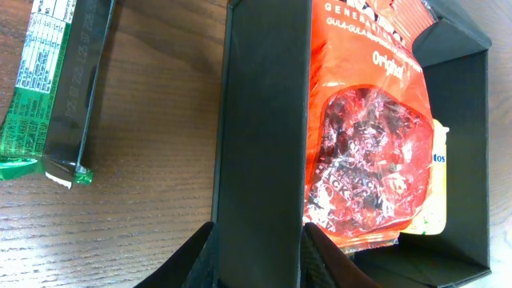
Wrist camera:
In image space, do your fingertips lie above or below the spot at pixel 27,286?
above

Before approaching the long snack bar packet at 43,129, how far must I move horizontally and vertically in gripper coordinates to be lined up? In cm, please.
left: 9.1cm, then up: 3.0cm

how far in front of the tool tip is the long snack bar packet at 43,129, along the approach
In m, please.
0.030m

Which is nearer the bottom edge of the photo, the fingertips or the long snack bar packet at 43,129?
the fingertips

